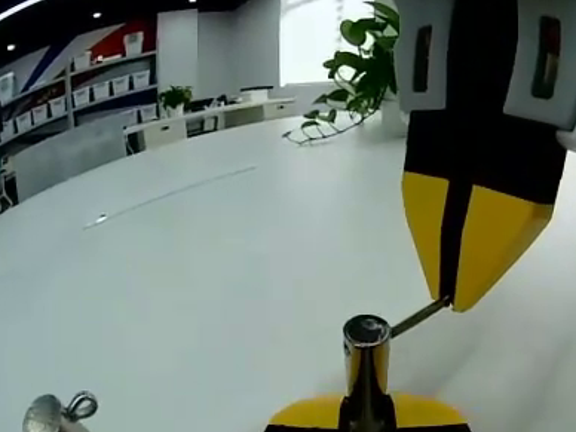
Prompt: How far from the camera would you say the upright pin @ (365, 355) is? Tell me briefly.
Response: The camera depth at the upright pin @ (365, 355) is 0.08 metres.

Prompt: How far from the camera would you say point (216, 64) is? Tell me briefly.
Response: The camera depth at point (216, 64) is 4.91 metres.

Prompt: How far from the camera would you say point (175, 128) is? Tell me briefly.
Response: The camera depth at point (175, 128) is 2.66 metres.

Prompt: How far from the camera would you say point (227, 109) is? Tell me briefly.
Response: The camera depth at point (227, 109) is 3.09 metres.

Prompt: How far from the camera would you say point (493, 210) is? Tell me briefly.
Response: The camera depth at point (493, 210) is 0.07 metres.

